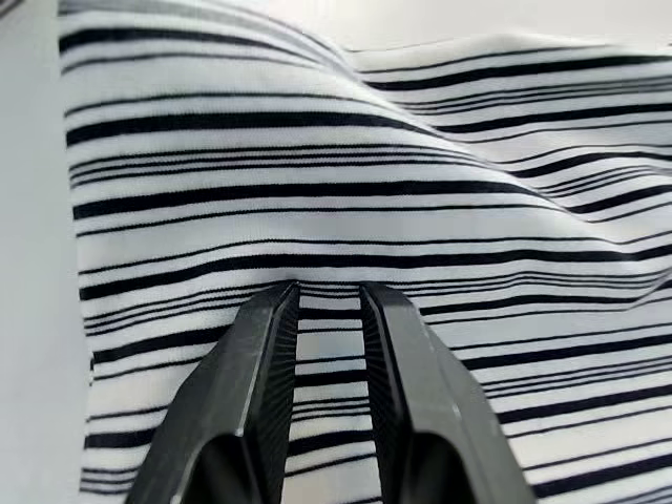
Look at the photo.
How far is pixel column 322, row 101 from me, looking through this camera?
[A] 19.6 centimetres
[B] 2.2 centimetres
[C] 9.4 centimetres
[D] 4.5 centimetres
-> [C] 9.4 centimetres
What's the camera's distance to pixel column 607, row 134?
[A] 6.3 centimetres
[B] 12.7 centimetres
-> [B] 12.7 centimetres
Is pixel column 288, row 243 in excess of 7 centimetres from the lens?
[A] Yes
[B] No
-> [A] Yes
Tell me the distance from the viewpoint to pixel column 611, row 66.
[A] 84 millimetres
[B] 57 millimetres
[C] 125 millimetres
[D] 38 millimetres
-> [C] 125 millimetres
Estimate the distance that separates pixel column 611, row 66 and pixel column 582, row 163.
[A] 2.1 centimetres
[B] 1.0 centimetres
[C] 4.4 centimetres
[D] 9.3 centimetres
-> [C] 4.4 centimetres
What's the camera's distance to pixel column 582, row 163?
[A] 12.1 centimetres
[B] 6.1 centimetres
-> [A] 12.1 centimetres
